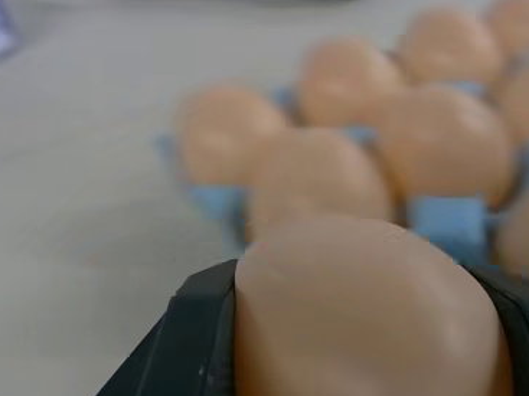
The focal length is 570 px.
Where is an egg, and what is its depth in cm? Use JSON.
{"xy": [374, 375], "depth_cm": 7.0}
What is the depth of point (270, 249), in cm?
8.3
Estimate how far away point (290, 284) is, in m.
0.078
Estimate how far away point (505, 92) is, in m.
0.179
